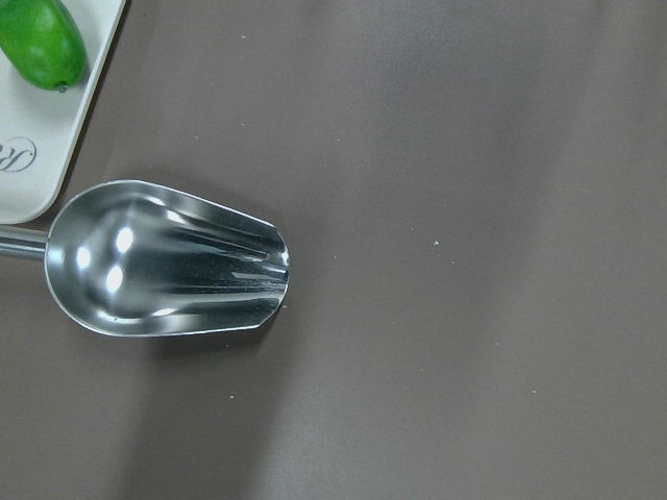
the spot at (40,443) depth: 0.332 m
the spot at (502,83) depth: 0.340 m
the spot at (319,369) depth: 0.331 m
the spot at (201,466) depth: 0.329 m
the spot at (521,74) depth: 0.340 m
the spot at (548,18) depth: 0.342 m
